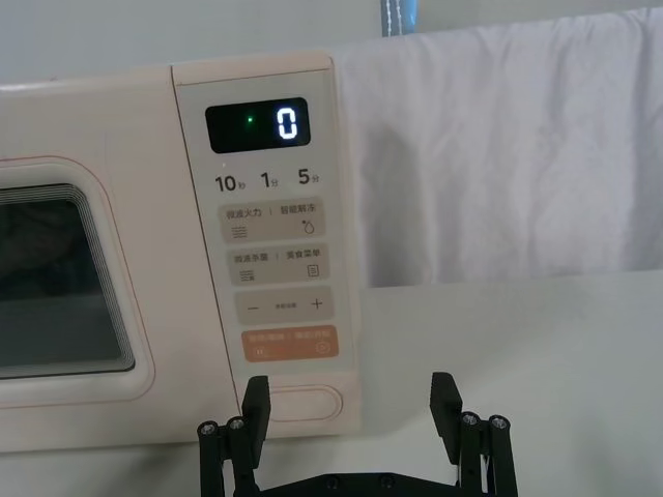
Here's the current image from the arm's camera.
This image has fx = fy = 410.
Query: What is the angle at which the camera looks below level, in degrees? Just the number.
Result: 20
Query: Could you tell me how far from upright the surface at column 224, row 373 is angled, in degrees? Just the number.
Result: 1
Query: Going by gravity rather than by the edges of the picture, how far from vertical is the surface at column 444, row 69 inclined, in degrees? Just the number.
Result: 1
